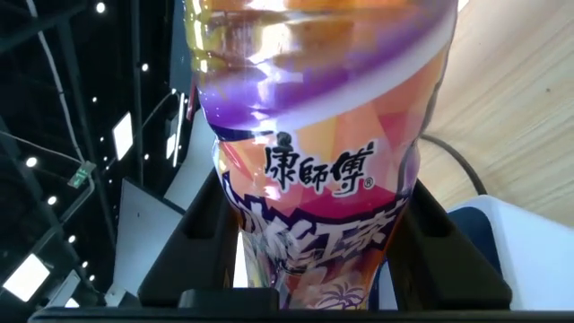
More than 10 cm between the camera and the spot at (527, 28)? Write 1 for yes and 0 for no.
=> 1
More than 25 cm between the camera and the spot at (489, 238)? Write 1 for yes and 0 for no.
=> 0
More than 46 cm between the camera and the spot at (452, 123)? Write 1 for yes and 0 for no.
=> 0
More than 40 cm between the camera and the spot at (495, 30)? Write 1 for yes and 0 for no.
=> 0
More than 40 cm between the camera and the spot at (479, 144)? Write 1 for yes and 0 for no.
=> 0
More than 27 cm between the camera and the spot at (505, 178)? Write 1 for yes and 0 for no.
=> 0
